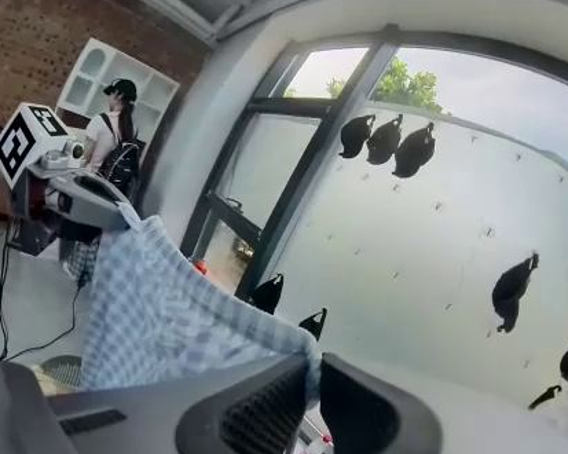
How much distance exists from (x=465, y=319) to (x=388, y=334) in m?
0.296

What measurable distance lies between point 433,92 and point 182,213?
6.172 ft

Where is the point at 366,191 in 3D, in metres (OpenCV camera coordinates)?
(0.366, -0.165, 0.891)

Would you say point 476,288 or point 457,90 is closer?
point 476,288

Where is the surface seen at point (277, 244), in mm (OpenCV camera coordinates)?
(-38, 90, 1107)

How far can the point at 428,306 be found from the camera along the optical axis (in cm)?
60.7

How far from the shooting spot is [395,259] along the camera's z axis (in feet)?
2.414

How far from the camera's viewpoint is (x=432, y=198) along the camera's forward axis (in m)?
0.691

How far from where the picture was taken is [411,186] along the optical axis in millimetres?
758

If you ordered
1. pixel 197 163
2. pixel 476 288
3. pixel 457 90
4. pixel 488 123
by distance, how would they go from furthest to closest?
pixel 197 163 > pixel 457 90 > pixel 488 123 > pixel 476 288

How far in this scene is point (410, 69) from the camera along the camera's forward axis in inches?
34.69

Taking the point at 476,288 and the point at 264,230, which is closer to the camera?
the point at 476,288

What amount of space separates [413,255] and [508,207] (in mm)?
406

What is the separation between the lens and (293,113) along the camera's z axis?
1295 millimetres

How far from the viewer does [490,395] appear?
35.8 centimetres

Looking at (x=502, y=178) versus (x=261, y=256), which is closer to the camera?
(x=502, y=178)

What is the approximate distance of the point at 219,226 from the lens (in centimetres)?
169.8

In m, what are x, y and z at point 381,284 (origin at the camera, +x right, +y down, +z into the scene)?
(0.387, 0.224, 0.748)

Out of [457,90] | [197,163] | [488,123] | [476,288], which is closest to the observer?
[476,288]

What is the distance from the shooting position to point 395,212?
2.561 ft

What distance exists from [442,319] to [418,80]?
1.143 meters

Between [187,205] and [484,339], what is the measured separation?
2016mm

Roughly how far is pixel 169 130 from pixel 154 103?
1.193ft
